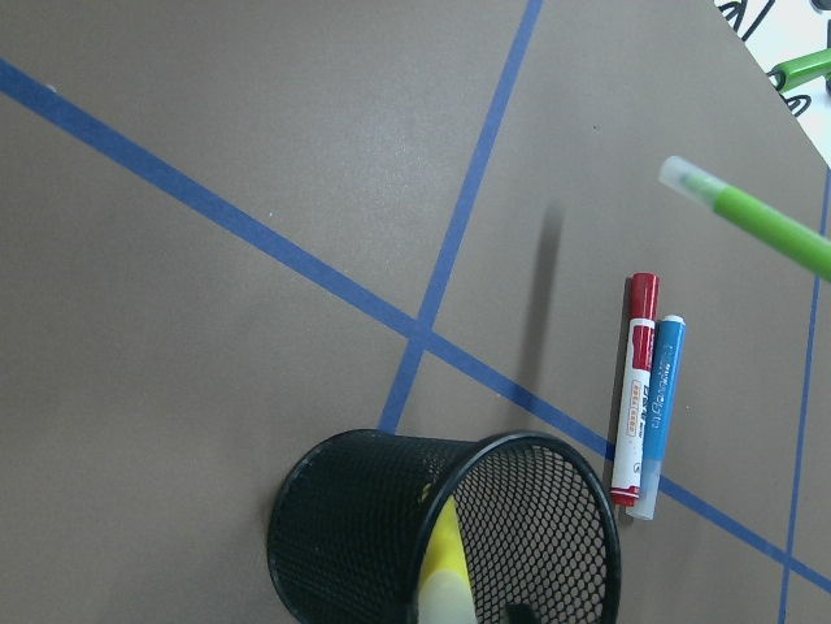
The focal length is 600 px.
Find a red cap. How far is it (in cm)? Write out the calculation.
Location: (644, 282)
Edge pixels: (642, 318), (645, 273)
Size in pixels = √((645 - 642)² + (318 - 273)²) = 45 px
Real size ≈ 3.0 cm
Distance = focal length · real size / size in pixels = 600 · 3.0 / 45 = 40.0 cm
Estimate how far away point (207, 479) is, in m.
0.220
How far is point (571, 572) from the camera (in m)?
0.226
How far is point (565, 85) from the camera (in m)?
0.372
